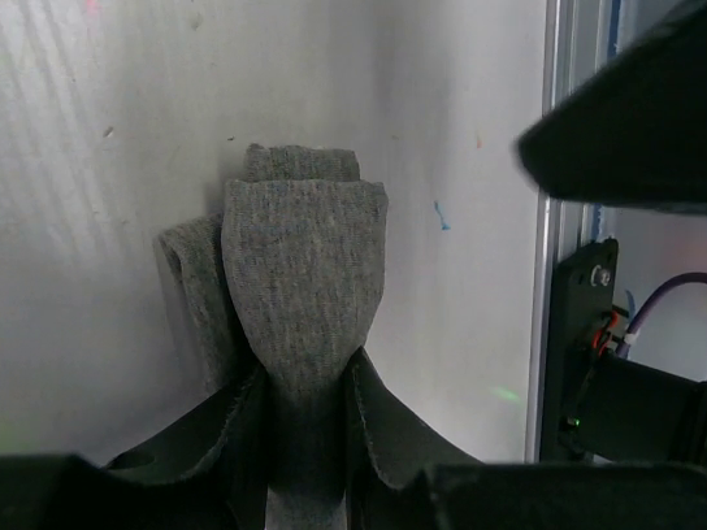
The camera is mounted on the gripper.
Operator: Give the depth of the spot at <5, 439> relative to the camera. Report lengths in cm. Number only.
Robot: 10.4
Operator: How far into the scene is the spot at <677, 120>, counting from the camera? Report lengths in cm. Number only.
Robot: 7.1
Operator: Can you tell how far the spot at <377, 168> is from the camera? Report lengths in cm. Number only.
Robot: 16.9
Operator: Let me know whether the spot at <294, 437> is farther from the camera than 29 centimetres. Reply YES or NO.
Robot: NO.
Operator: In three-dimensional space, how far apart are the spot at <115, 244> and the spot at <5, 439>? Report lengths in cm. Number only.
Robot: 4.7
Operator: Please report the distance between the lens and the spot at <589, 144>. Report lengths in cm. Number only.
Robot: 7.8
Operator: Please tell me the depth of the spot at <115, 244> as seen from the camera. Report lengths in cm. Number only.
Robot: 11.2
